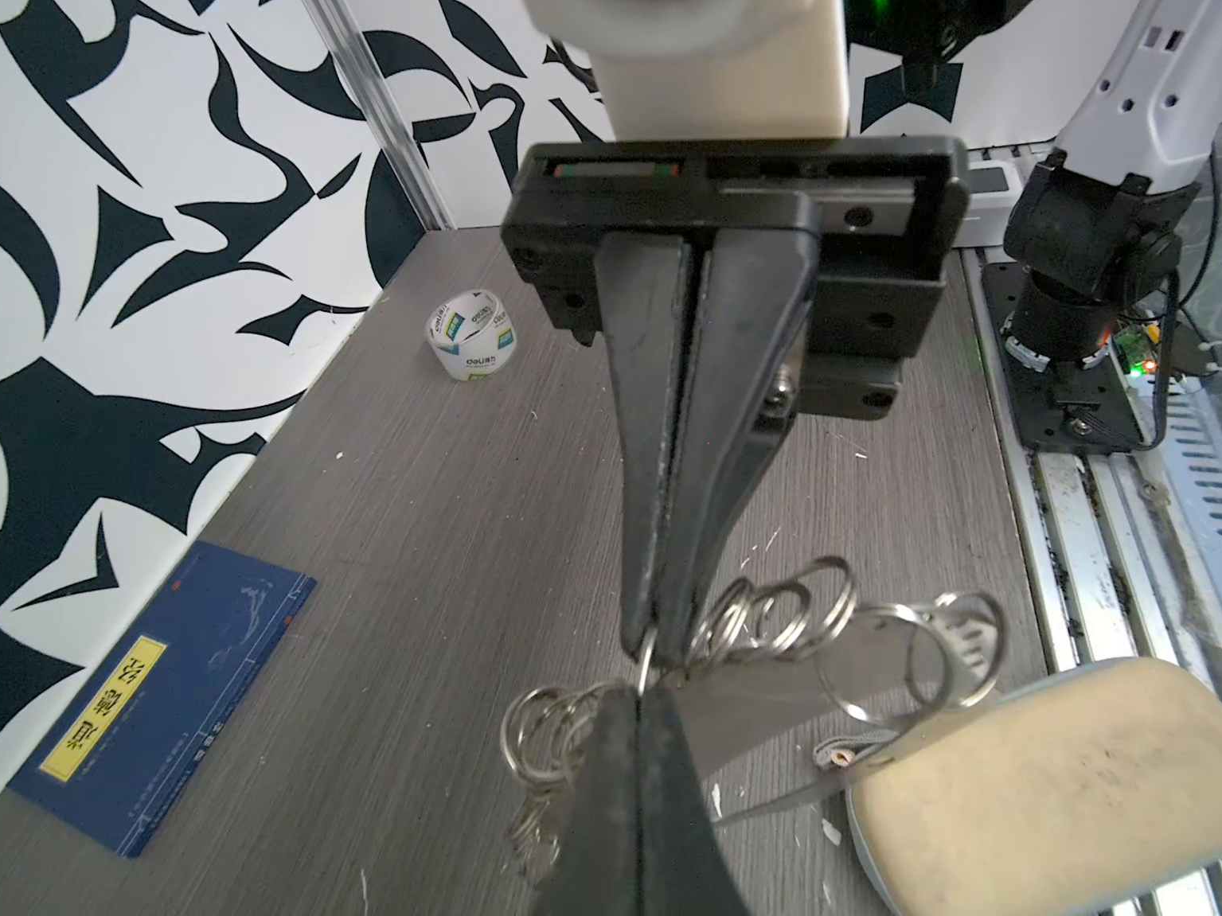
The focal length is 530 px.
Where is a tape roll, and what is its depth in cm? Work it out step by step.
Location: (473, 341)
Endpoints: (439, 356), (507, 313)
Apparent size = √((507 − 439)² + (356 − 313)²) = 80 px
Physical size ≈ 8.2 cm
Depth = focal length × physical size / apparent size = 530 × 8.2 / 80 = 54.3 cm
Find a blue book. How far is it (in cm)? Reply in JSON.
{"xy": [107, 771], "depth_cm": 38.0}
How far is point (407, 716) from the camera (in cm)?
37.0
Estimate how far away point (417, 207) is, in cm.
83.8
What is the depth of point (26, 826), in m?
0.38
